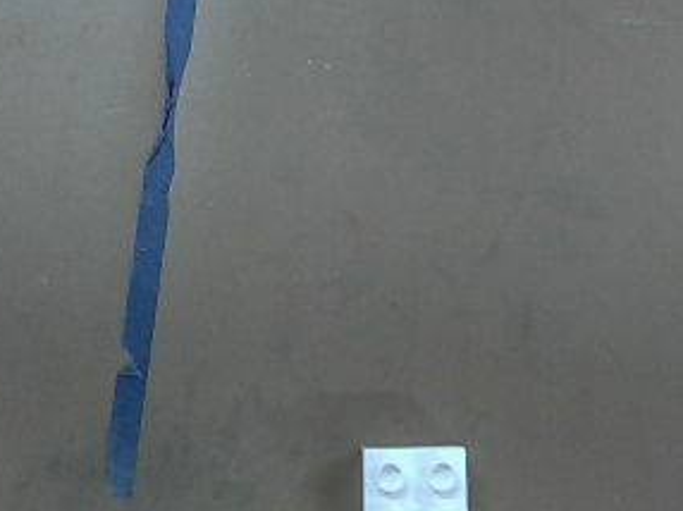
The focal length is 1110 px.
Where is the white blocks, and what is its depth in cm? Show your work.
Location: (421, 497)
Opposite edges: (361, 502), (469, 502)
Span in the image = 469 - 361 = 108 px
True span ≈ 3.3 cm
Depth = focal length × true span / span in the image = 1110 × 3.3 / 108 = 33.9 cm
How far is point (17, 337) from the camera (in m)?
0.36
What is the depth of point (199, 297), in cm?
36.5
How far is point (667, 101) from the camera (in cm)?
38.3
